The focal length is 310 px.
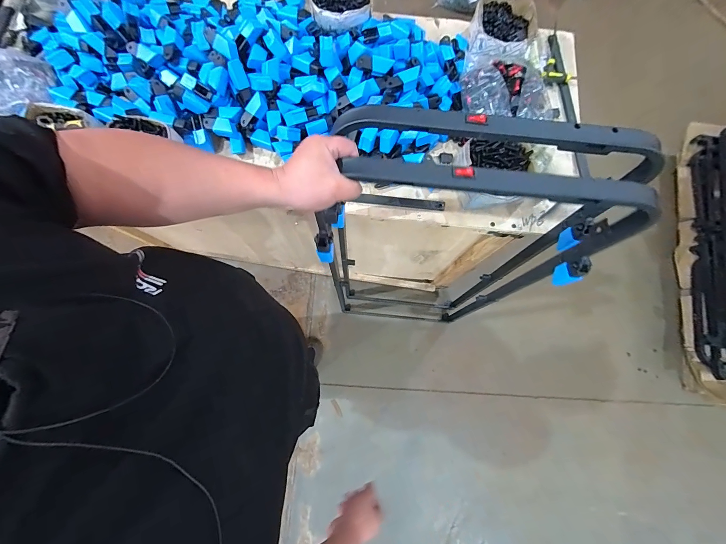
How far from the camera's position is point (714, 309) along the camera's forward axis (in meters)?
1.505

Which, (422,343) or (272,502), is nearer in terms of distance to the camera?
(272,502)

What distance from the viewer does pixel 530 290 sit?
59.48 inches

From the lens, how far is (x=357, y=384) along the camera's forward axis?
4.517ft

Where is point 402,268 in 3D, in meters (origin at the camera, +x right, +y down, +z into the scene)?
(0.161, -0.014, 1.260)

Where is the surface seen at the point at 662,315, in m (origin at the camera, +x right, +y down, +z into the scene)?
(1.603, 0.235, 1.652)

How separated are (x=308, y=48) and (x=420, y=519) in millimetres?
1792

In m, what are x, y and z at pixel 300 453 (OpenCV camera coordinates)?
(-0.261, 0.757, 1.287)

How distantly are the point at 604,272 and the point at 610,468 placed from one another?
0.965m

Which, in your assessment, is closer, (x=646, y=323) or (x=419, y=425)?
(x=419, y=425)

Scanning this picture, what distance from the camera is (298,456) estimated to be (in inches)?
50.70

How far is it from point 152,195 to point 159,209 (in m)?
0.020

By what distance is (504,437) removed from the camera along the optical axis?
1416mm

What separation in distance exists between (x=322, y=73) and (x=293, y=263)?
2.549ft

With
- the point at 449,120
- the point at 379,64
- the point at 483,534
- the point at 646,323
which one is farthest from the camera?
the point at 646,323

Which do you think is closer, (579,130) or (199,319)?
(199,319)

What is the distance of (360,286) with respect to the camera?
1.448 meters

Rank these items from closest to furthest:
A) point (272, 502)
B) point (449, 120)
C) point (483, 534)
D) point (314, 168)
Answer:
point (272, 502) → point (314, 168) → point (449, 120) → point (483, 534)

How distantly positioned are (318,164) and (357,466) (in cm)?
144.4

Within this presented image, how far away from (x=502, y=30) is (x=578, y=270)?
0.678m

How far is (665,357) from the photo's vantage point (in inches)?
63.39

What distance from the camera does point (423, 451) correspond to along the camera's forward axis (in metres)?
1.416

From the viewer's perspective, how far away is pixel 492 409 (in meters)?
1.425
